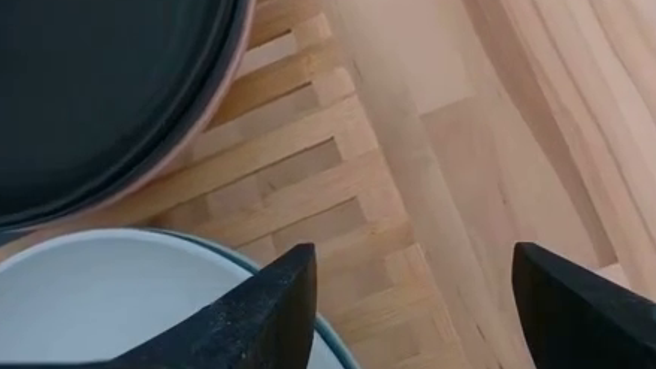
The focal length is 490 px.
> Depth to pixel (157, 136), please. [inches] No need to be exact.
Around 7 in.
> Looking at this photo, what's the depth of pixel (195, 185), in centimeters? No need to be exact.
It's about 21 cm away.
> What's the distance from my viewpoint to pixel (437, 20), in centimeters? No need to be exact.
Maybe 38 cm.
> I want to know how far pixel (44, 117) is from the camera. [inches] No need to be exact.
I'd say 8 in.
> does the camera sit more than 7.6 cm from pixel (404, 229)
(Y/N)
Y
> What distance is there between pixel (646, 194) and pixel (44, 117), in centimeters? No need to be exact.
About 36 cm, straight-line.
